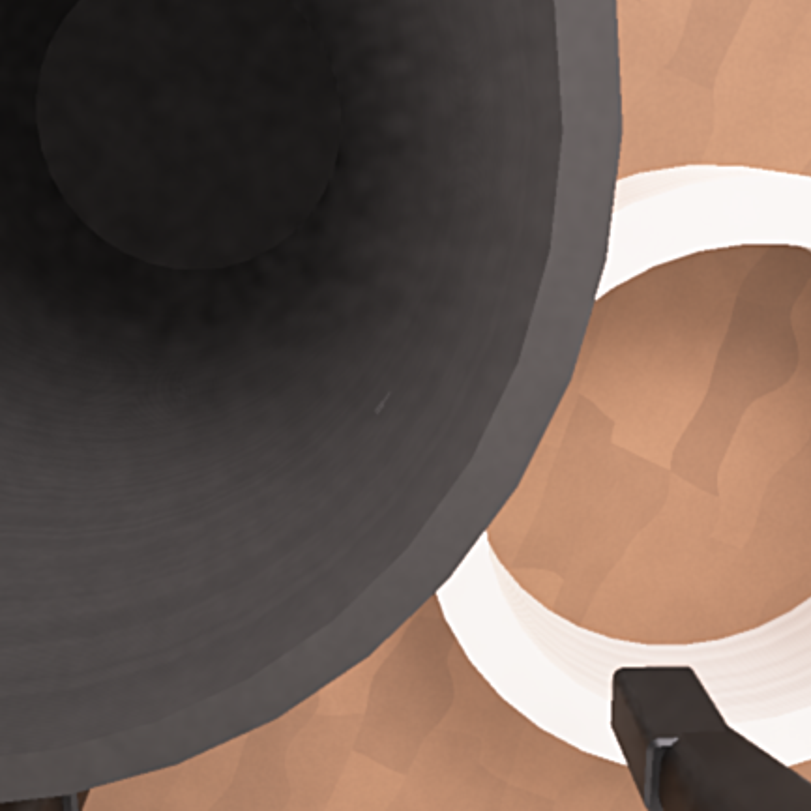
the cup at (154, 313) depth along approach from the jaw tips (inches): 1.1
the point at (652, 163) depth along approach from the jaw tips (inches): 2.2
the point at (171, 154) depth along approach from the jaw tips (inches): 2.0
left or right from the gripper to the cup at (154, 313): left
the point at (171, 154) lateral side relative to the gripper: left
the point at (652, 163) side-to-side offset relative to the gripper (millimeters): right: 47
